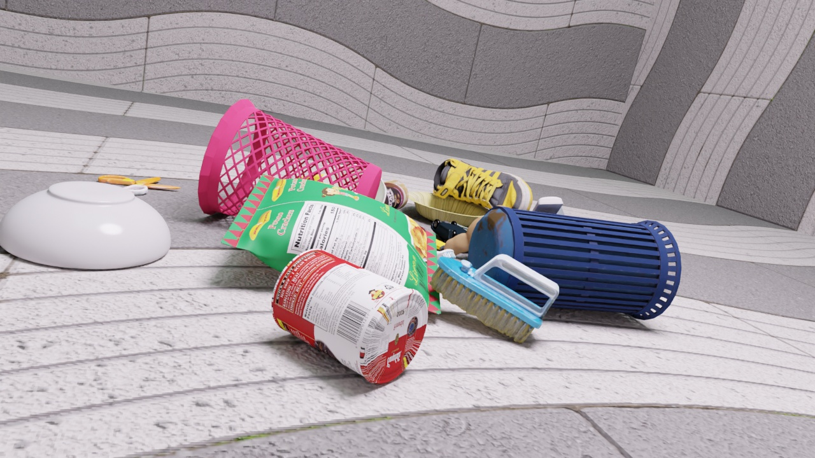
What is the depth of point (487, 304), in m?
0.643
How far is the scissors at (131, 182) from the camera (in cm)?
96.1
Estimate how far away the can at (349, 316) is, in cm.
53.1
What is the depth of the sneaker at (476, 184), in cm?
118.2
